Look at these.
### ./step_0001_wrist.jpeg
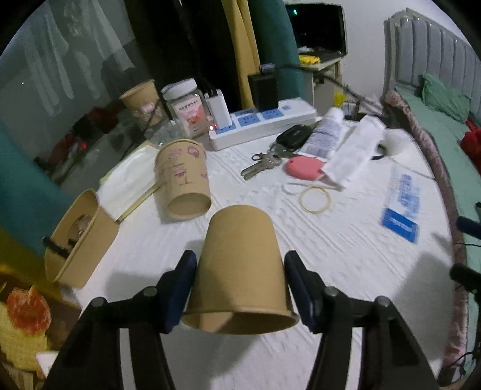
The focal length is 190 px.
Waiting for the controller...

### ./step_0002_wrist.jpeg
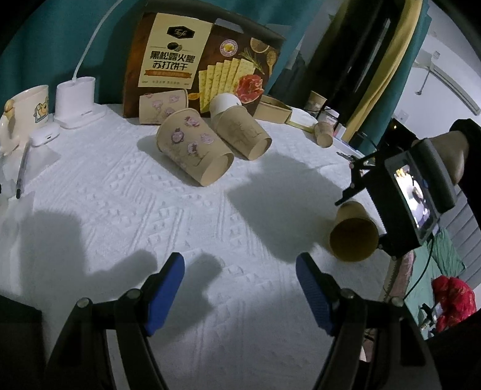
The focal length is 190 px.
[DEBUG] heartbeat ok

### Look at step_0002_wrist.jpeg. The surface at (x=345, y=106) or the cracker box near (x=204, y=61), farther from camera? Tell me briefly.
Probably the surface at (x=345, y=106).

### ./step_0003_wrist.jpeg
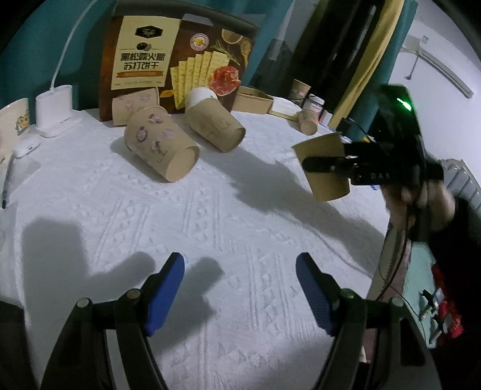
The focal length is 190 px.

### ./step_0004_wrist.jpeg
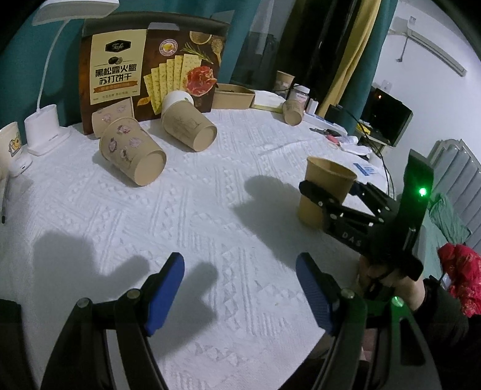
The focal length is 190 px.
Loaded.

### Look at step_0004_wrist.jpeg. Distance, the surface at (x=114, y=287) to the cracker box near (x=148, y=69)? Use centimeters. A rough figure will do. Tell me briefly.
My estimate is 38 centimetres.

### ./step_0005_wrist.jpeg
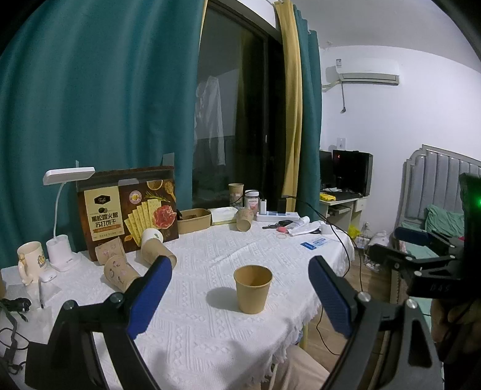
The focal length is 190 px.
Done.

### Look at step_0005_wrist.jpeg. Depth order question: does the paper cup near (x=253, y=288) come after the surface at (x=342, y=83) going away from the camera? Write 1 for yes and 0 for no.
0

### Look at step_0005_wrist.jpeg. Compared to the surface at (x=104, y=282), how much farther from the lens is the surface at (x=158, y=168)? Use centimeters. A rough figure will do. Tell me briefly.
22 centimetres more distance.

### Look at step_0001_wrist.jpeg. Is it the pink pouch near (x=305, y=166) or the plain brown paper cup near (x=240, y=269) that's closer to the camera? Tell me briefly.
The plain brown paper cup is nearer the lens.

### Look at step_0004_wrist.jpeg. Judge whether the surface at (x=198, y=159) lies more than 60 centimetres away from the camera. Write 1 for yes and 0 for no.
0

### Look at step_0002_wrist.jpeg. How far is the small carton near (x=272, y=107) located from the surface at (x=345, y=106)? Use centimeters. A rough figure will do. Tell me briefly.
Best guess: 84 centimetres.

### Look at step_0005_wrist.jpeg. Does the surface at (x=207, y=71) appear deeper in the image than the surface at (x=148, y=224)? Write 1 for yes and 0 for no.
1

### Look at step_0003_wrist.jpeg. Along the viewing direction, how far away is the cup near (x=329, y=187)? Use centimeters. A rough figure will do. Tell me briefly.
Its depth is about 22 centimetres.

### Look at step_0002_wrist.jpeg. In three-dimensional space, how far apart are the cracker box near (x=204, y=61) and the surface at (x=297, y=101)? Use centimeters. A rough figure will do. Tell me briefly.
Looks like 111 centimetres.

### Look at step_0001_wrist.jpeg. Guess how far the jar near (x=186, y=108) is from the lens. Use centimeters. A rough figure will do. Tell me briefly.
Estimated at 30 centimetres.

